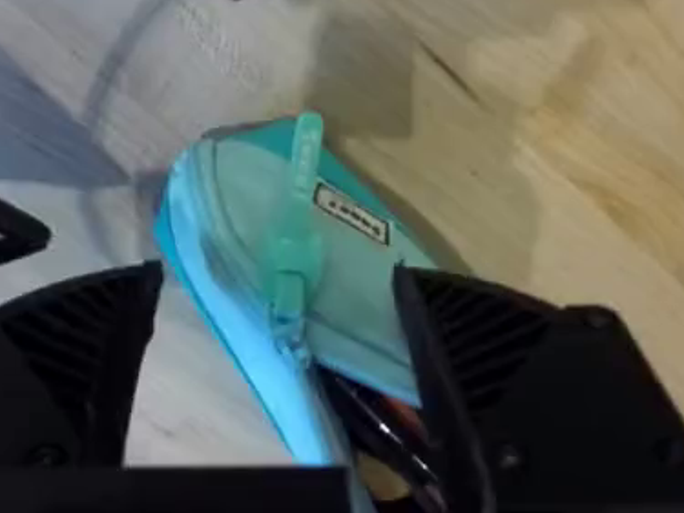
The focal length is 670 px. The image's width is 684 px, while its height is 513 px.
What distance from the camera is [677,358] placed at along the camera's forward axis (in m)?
0.318

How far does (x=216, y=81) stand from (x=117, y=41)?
0.136 feet

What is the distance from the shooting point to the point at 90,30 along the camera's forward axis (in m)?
0.248

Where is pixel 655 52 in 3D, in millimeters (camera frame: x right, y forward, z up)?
(119, 266, 79)

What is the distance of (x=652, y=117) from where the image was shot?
0.276 m

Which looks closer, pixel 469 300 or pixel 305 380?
pixel 469 300

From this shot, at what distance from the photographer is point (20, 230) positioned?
19.4 cm

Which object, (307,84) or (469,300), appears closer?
(469,300)

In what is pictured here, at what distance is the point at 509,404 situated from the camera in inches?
5.07

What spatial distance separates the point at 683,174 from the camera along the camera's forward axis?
286 millimetres

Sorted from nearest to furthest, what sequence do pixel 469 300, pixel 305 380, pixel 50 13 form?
1. pixel 469 300
2. pixel 305 380
3. pixel 50 13

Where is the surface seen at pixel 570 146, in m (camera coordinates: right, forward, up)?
(0.091, 0.278, 0.044)

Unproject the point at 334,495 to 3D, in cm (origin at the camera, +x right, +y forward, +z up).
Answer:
(-0.1, 10.3, -3.6)

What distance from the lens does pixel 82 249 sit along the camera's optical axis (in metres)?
0.282

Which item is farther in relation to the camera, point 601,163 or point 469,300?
point 601,163

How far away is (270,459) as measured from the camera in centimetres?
32.9

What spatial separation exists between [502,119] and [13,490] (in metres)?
0.226

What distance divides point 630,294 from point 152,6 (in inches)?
9.20

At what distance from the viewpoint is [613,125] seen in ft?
0.905

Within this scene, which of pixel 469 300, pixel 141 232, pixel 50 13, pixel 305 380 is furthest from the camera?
pixel 141 232

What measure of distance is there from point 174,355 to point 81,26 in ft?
0.487

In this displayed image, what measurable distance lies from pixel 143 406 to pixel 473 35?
0.220m

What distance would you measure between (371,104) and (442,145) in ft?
0.110
